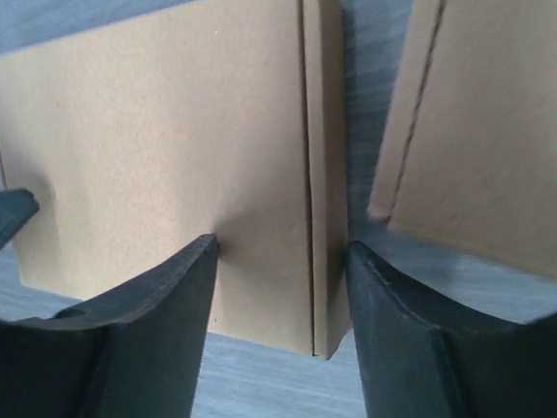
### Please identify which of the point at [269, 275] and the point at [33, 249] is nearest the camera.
The point at [269, 275]

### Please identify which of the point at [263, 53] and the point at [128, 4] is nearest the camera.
The point at [263, 53]

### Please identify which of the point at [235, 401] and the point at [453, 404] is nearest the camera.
The point at [453, 404]

